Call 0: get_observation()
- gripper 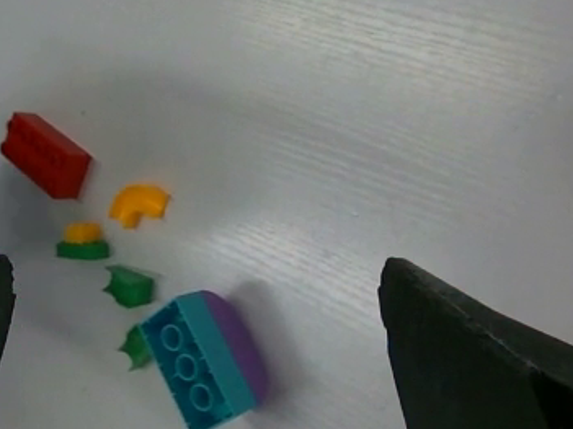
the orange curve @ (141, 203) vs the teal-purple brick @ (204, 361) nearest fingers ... the teal-purple brick
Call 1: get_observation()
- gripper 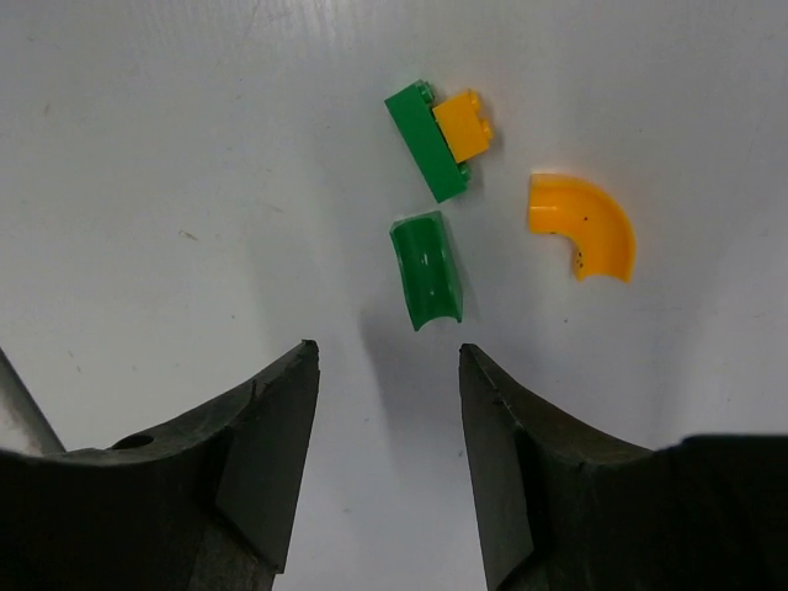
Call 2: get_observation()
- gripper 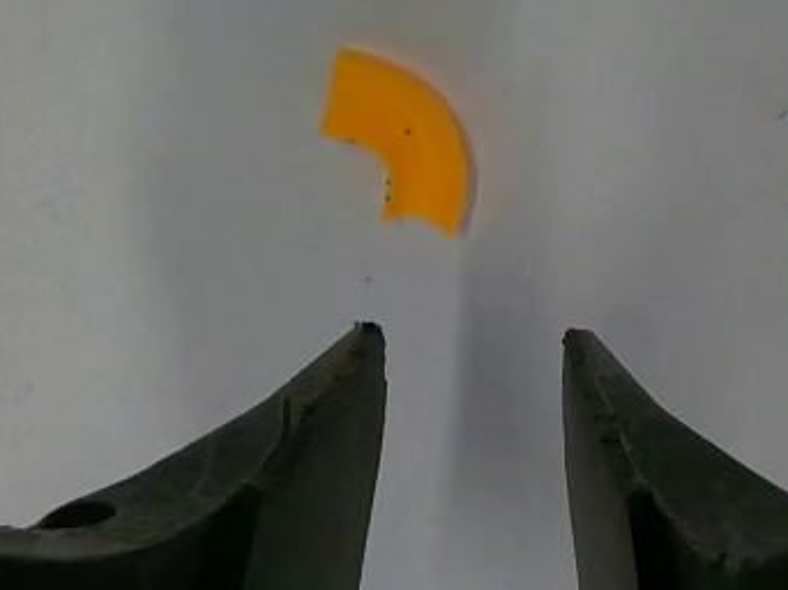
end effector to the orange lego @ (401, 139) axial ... 50 mm
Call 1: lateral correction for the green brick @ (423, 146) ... right
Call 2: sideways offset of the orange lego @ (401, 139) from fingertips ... 15 mm left
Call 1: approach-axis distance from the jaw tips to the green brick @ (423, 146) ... 33 mm
